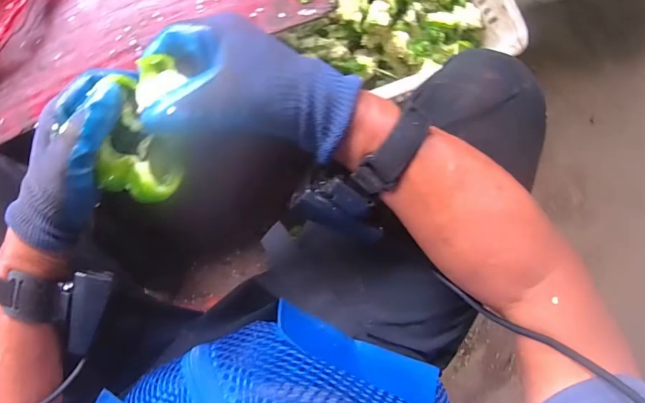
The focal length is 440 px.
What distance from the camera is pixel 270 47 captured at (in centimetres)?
27.5

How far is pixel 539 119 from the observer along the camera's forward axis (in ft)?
1.090

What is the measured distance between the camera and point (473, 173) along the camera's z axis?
11.13 inches

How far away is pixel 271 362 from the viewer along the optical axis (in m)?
0.274

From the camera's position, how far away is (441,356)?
0.385 metres

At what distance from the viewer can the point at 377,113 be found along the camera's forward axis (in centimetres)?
28.4

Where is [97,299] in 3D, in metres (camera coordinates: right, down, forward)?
(-0.168, 0.077, 0.297)

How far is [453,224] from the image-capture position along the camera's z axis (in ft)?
0.949

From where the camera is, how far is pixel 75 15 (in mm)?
411

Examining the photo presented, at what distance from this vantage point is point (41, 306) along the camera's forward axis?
0.270 m

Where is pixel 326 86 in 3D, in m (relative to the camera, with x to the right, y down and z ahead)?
(0.004, -0.074, 0.278)

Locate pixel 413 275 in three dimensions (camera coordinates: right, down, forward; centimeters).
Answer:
(7.6, 6.0, 35.5)
